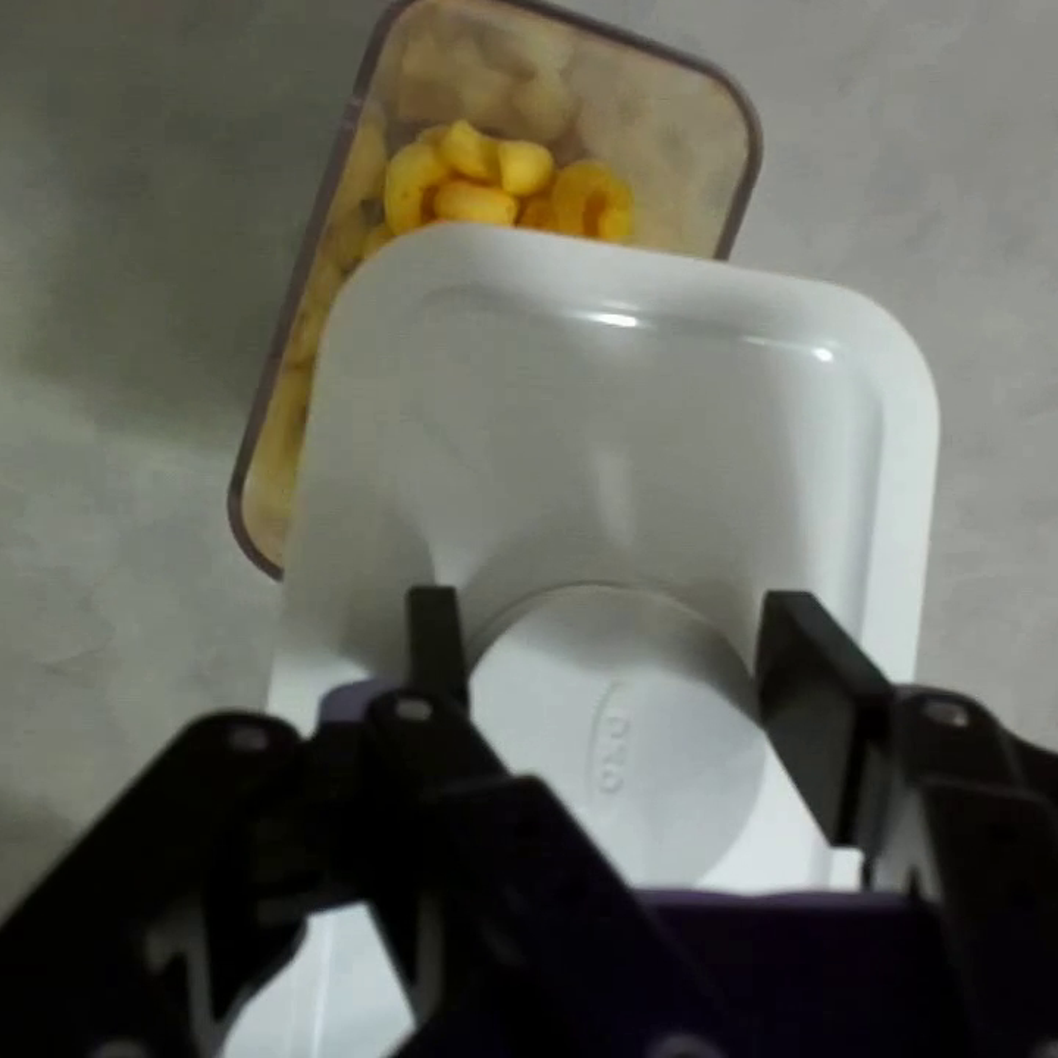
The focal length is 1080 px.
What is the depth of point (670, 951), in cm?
7.8
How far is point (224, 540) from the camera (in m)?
0.437
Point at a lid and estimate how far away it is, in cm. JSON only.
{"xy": [635, 420], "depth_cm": 17.7}
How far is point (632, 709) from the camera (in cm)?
17.3
